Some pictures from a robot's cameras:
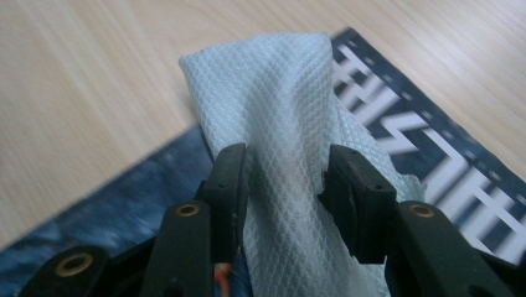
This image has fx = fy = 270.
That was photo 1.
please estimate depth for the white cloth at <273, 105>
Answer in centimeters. 8.9 cm or so.
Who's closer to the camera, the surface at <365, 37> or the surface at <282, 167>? The surface at <282, 167> sits closer.
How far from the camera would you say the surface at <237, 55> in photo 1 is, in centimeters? 9.9 cm or so.
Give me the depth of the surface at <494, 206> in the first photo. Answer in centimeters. The surface at <494, 206> in the first photo sits about 12.3 cm away.
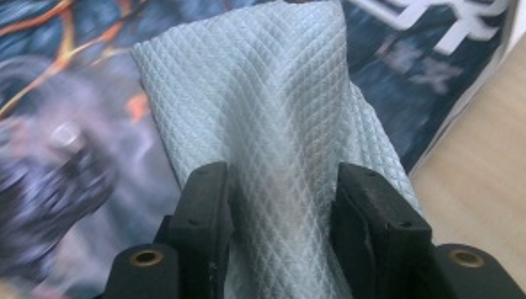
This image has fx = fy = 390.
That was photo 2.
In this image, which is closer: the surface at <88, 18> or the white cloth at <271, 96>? I'd say the white cloth at <271, 96>.
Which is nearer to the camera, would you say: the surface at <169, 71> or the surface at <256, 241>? It looks like the surface at <256, 241> is nearer.
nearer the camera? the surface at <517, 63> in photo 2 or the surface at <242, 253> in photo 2 It's the surface at <242, 253> in photo 2.
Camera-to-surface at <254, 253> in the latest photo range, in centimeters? Roughly 7.8 cm from the viewpoint.
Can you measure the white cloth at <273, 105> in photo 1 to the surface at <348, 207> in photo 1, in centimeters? Best guess: 3.9 cm.
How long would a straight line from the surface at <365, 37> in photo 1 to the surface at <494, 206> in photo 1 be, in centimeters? 10.9 cm
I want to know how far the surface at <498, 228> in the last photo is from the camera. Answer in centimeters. 13.1 cm, roughly.
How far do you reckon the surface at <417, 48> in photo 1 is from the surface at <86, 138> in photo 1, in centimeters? I get 18.5 cm.
